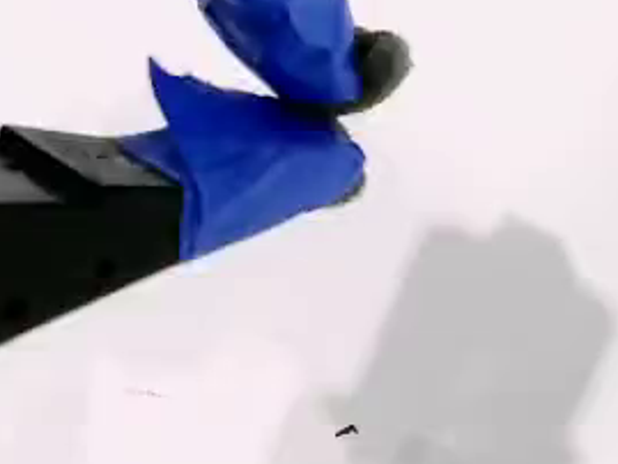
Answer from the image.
the depth at pixel <511, 375>? Give it in mm. Just the number. -> 147
What's farther from the viewpoint: pixel <561, 53> or pixel <116, 19>? -> pixel <116, 19>
Which lies at the greater depth: pixel <223, 318> or pixel <591, 178>? -> pixel <223, 318>
How far away from the viewer does pixel <384, 246> sit? Give it in mm. Just the number. -> 168
At what distance from the camera does pixel <524, 361> appear? Give it in mm. Just the number. -> 145
